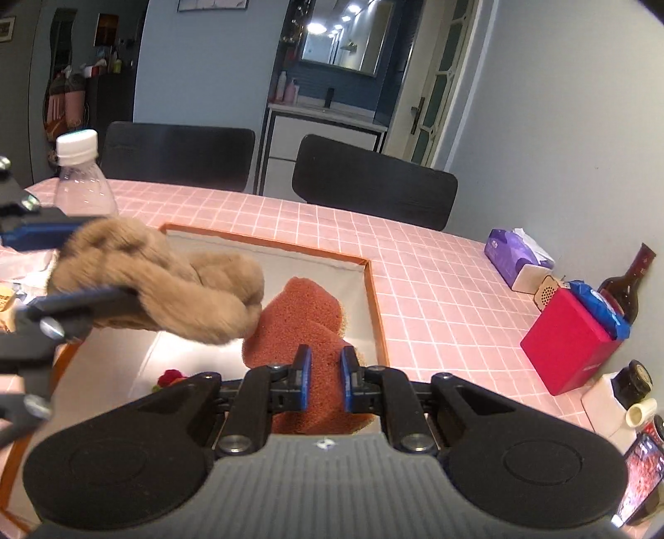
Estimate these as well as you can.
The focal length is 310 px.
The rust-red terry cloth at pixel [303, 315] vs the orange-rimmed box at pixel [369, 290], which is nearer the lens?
the rust-red terry cloth
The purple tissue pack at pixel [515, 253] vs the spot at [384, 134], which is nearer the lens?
the purple tissue pack at pixel [515, 253]
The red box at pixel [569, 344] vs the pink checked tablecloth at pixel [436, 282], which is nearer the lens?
the red box
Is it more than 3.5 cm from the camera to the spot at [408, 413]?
yes
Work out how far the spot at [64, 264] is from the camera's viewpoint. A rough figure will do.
10 cm
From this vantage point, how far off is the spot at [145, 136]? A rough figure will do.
61 cm
